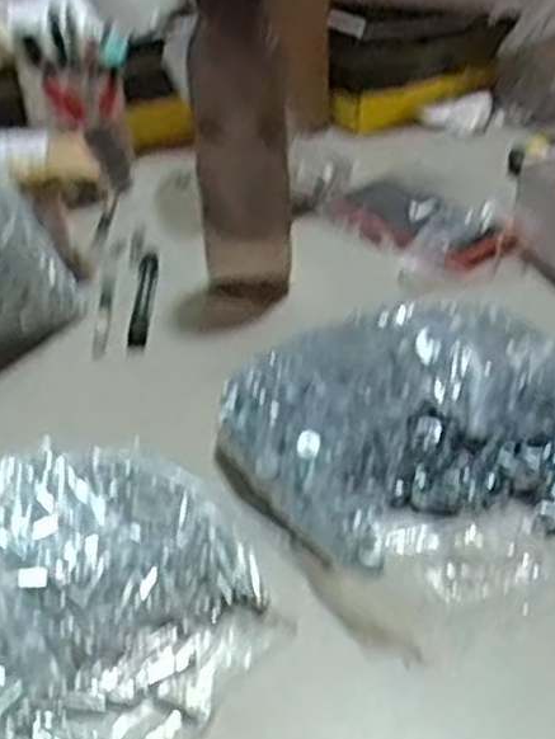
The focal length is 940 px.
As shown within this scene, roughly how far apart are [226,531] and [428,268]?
34.0 centimetres

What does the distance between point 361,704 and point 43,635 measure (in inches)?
6.17

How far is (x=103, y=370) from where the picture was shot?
2.279 feet

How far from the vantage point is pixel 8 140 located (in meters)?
0.758

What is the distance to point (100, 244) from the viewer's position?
85.0 centimetres

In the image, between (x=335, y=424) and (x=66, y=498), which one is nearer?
(x=66, y=498)

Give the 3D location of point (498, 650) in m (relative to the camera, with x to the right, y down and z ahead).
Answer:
(0.110, 0.139, 0.447)

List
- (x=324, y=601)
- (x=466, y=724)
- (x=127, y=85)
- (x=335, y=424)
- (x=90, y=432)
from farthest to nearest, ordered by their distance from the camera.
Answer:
(x=127, y=85) → (x=90, y=432) → (x=335, y=424) → (x=324, y=601) → (x=466, y=724)

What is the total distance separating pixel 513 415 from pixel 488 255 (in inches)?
9.50

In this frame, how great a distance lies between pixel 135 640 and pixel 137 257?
423mm

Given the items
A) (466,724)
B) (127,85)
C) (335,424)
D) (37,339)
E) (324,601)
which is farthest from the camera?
(127,85)

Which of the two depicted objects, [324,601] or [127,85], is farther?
[127,85]

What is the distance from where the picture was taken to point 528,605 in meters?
0.465

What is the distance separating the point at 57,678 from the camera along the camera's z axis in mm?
426

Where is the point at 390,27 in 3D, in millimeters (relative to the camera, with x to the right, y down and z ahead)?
(113, -327, 1036)

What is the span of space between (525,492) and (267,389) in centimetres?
16.2

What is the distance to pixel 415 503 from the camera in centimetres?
53.7

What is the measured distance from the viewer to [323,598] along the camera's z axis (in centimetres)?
47.7

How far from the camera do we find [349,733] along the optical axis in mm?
410

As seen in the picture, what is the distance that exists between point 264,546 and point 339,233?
1.371ft

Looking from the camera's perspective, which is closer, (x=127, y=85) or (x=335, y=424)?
(x=335, y=424)

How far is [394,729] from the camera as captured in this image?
410 mm

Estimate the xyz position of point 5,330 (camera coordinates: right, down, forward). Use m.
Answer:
(-0.191, -0.023, 0.683)
